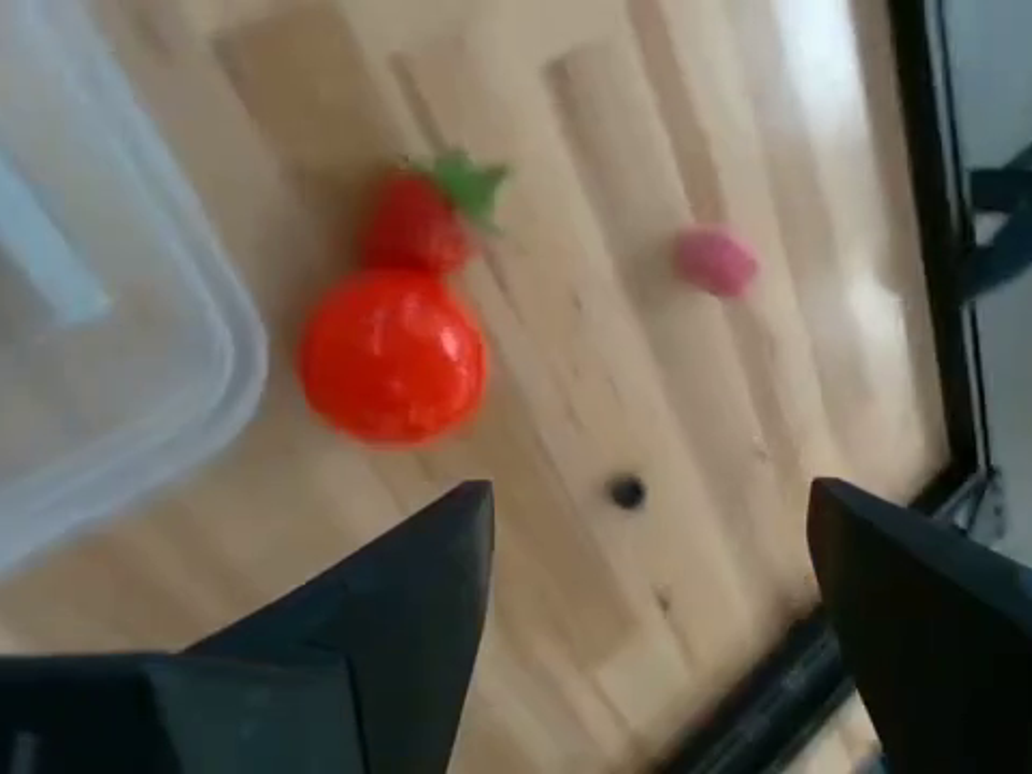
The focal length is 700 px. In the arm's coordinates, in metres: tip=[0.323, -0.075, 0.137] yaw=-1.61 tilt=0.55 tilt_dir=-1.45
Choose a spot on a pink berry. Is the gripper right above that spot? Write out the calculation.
Pink berry: pixel (714, 265)
Going straight down, the gripper lands at: (434, 362)
Gap right in the picture ≈ 0.126 m
Gap up in the picture ≈ 0.019 m
Picture right, in the arm's axes = (cos(yaw), sin(yaw)) = (cos(-1.61), sin(-1.61)) = (-0.039, -0.999)
Picture up, in the arm's axes = (-sin(yaw), cos(yaw)) = (0.999, -0.039)
Move = gap right × picture right + gap up × picture up = 0.126 × (-0.039, -0.999) + 0.019 × (0.999, -0.039) = (0.014, -0.127) m
Target = tip + move = (0.323, -0.075) + (0.014, -0.127) = (0.337, -0.202) m
Length of the move = √(0.014² + (-0.127)²) = 0.128 m
Lined up (within 0.02 m)? 0.128 ≥ 0.02, so no
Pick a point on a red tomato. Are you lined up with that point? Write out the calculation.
Red tomato: pixel (392, 355)
Going straight down, the gripper lands at: (434, 362)
Gap right in the picture ≈ -0.011 m
Gap up in the picture ≈ 0.003 m
Picture right, in the arm's axes = (cos(yaw), sin(yaw)) = (cos(-1.61), sin(-1.61)) = (-0.039, -0.999)
Picture up, in the arm's axes = (-sin(yaw), cos(yaw)) = (0.999, -0.039)
Move = gap right × picture right + gap up × picture up = -0.011 × (-0.039, -0.999) + 0.003 × (0.999, -0.039) = (0.003, 0.011) m
Target = tip + move = (0.323, -0.075) + (0.003, 0.011) = (0.326, -0.064) m
Length of the move = √(0.003² + 0.011²) = 0.011 m
Lined up (within 0.02 m)? 0.011 < 0.02, so yes
